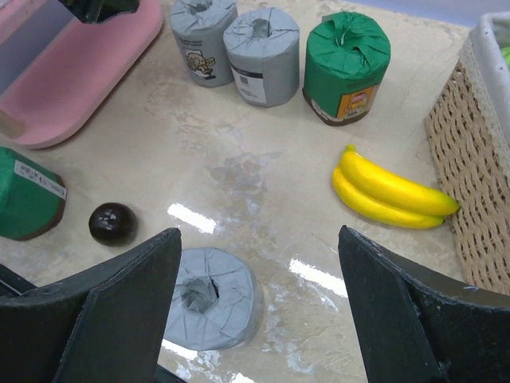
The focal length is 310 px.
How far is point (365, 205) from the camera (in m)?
0.41
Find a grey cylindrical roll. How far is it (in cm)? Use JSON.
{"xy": [260, 40], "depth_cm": 43.8}
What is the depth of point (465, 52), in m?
0.35
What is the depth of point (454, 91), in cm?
38.7
